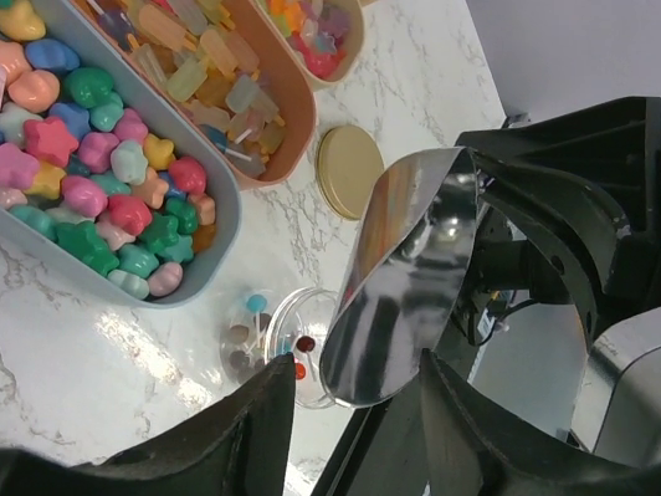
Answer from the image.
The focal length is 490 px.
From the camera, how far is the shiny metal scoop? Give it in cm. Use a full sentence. The camera is separated from the shiny metal scoop by 16.0 centimetres.
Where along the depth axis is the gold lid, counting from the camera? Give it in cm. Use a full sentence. The gold lid appears at a camera distance of 43.1 centimetres.
